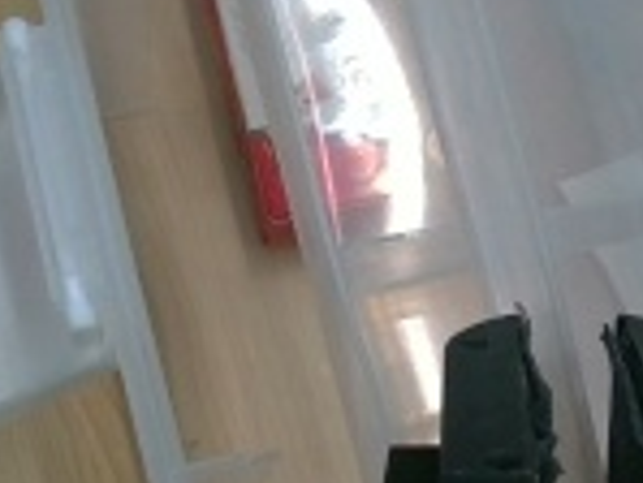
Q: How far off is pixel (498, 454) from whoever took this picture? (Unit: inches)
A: It's about 3.1 inches away.
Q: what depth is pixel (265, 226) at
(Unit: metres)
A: The camera is 0.288 metres from pixel (265, 226).
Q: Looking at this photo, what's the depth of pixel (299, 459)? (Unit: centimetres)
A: I'd estimate 26.6 centimetres.
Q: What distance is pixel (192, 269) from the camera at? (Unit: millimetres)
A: Looks like 282 millimetres.
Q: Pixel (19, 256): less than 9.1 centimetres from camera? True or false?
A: False
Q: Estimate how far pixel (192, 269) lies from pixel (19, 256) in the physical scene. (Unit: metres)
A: It comes to 0.081 metres.
